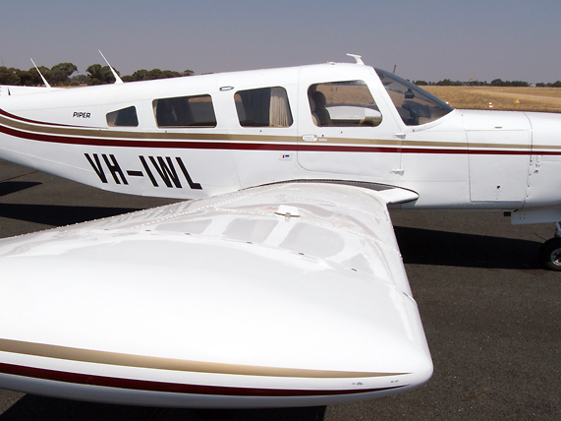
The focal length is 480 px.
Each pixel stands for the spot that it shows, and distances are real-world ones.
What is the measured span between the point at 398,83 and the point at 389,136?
682mm

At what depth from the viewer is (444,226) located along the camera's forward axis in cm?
810

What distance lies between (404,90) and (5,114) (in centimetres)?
528

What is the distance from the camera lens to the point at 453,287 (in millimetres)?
5513

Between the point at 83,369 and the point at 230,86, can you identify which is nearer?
the point at 83,369

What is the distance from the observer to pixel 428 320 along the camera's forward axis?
4.70 meters

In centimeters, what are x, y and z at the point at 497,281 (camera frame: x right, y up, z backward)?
(240, -81, -573)

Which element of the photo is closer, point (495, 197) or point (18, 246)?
point (18, 246)

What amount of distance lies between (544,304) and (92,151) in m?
5.43

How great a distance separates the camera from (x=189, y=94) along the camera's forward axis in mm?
5668

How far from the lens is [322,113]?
18.3 feet

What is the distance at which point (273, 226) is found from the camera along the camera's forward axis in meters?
3.28

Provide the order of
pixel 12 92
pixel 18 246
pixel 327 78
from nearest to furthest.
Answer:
pixel 18 246 → pixel 327 78 → pixel 12 92

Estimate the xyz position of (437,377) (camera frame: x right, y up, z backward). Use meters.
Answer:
(1.17, -1.27, -3.80)

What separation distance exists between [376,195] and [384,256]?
86.8 inches

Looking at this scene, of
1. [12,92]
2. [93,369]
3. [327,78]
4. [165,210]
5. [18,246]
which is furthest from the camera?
[12,92]

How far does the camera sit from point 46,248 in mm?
2229

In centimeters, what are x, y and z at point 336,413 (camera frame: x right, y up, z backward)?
(37, -139, -332)

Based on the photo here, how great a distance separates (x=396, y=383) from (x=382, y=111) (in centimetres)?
423

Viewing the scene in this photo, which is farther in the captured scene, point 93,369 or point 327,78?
point 327,78

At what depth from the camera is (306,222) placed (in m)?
3.55

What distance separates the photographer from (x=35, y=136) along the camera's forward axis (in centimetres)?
620

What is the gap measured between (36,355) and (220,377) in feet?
2.18
